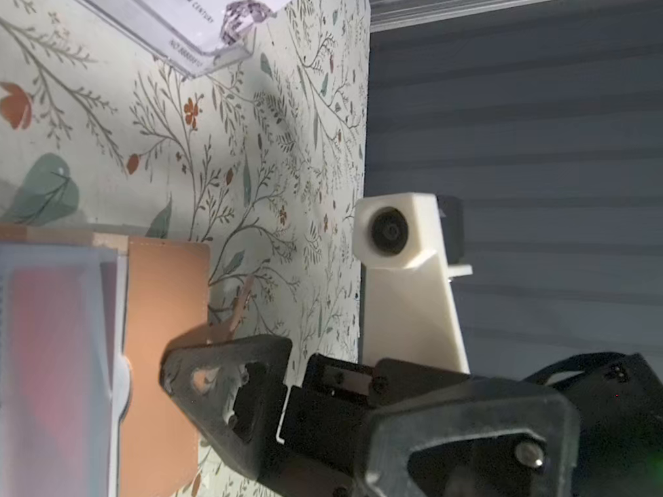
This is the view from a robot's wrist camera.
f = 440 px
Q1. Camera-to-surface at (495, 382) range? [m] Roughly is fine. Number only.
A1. 0.17

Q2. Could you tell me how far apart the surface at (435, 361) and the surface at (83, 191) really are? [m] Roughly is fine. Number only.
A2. 0.16

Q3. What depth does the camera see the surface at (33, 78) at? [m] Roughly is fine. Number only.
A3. 0.11

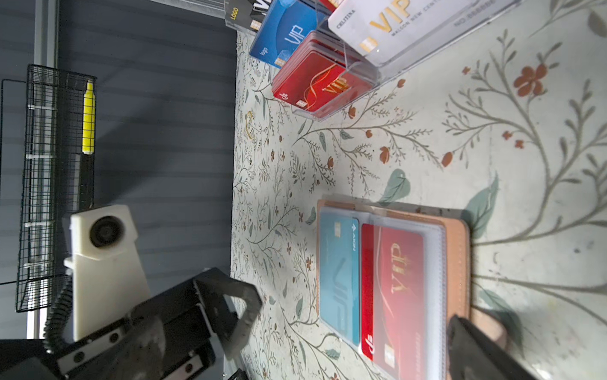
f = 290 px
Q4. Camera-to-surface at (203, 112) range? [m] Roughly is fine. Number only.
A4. 0.71

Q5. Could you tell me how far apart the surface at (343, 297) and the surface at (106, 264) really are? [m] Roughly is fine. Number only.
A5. 0.18

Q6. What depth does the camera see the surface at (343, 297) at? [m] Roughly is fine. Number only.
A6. 0.23

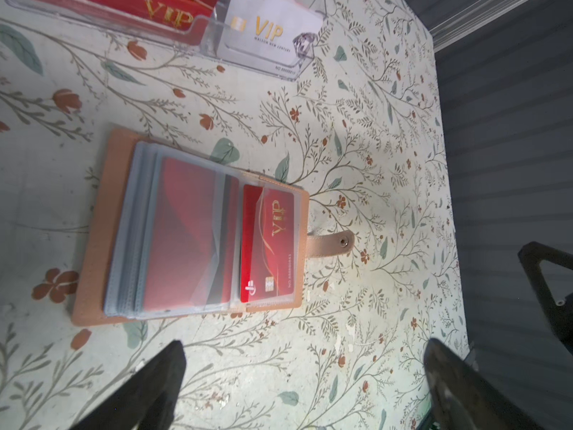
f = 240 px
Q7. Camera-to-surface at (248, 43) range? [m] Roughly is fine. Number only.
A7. 0.20

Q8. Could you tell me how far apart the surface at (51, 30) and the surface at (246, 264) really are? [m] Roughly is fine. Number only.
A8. 0.17

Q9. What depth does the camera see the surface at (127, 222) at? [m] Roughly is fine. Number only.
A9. 0.14

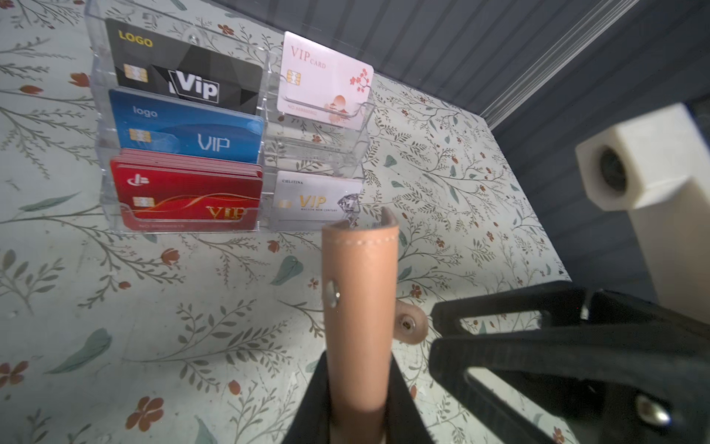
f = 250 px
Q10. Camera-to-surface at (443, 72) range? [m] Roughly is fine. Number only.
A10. 0.57

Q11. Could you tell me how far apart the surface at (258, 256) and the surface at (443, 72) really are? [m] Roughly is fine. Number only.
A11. 0.57

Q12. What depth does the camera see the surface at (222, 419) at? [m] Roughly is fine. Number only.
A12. 0.16

